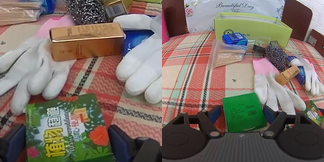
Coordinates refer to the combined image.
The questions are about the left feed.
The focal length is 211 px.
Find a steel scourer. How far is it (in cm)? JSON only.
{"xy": [83, 7], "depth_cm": 25.9}
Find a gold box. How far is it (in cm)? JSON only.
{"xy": [87, 41], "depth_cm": 22.4}
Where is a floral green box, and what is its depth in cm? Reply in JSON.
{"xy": [67, 136], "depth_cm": 13.5}
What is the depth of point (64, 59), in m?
0.238
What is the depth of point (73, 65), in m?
0.236
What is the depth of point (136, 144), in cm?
9.9
